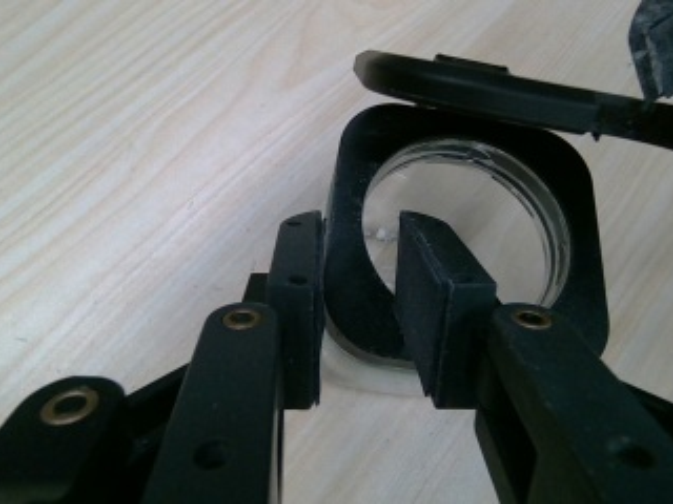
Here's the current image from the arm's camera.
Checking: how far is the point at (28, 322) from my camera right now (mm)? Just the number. 178
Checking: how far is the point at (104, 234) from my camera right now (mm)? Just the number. 194
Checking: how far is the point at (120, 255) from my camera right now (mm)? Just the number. 192
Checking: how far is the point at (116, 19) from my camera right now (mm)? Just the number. 237
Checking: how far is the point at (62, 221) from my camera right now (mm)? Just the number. 194
